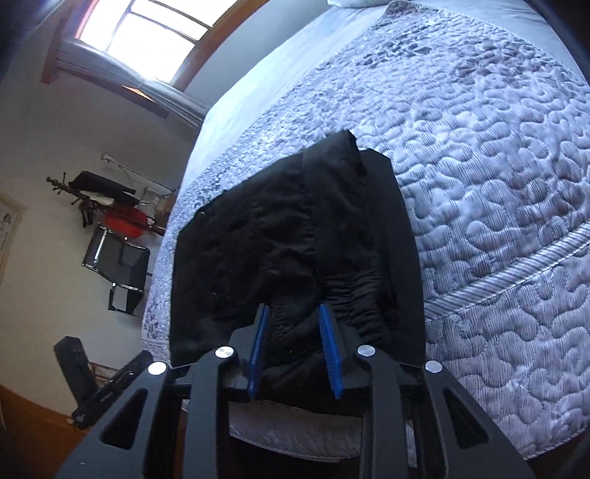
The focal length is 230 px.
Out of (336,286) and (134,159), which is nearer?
(336,286)

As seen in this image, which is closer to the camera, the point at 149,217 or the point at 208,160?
the point at 208,160

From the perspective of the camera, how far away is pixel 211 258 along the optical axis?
0.21 meters

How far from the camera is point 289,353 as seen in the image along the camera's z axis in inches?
5.51

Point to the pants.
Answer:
(295,236)

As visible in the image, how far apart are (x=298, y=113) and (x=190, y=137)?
221.2cm

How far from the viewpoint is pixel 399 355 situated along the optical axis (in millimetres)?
120

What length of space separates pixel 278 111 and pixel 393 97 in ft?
1.26

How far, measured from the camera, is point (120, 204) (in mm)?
1711

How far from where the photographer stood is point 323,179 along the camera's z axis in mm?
151

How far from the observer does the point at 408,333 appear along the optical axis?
12.7 centimetres

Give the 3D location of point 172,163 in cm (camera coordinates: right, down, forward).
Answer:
(-148.0, -105.5, 231.2)

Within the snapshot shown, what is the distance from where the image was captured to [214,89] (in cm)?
161.5

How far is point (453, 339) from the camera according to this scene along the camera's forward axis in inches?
5.05

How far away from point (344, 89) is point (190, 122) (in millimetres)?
2032

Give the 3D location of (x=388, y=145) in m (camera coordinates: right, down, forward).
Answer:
(0.102, -0.114, 0.211)

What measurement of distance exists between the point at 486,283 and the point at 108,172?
3051mm

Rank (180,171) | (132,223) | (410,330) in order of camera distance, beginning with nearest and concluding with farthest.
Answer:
(410,330), (132,223), (180,171)
